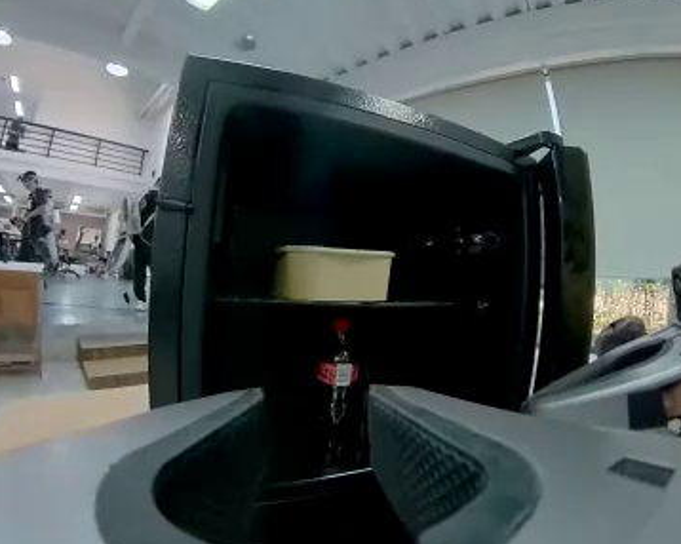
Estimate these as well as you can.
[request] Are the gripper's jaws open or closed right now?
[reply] The gripper's jaws are open.
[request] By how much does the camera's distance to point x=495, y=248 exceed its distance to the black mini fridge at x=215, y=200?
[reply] ~16.1 cm
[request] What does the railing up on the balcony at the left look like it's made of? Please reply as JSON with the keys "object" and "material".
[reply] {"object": "balcony railing", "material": "metal"}
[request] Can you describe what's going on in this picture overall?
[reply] A gripper is facing an open black cabinet with a shelf inside, holding a pale tub above and a red-capped bottle of dark drink below. Behind it is a bright, high-ceilinged indoor space with a few people, a balcony on the left and a large pale blind on the right.
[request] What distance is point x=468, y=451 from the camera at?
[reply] ~6.1 cm
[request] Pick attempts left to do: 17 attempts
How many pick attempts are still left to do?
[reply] There are 17 attempts left to do.
